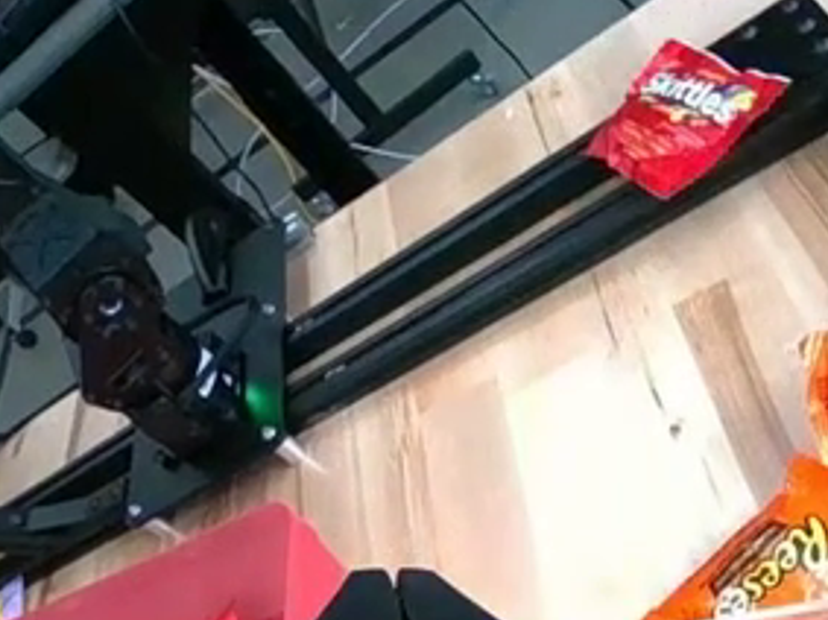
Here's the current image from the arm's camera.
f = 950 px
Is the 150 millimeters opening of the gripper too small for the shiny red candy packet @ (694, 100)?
no

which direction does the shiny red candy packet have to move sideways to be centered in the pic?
left

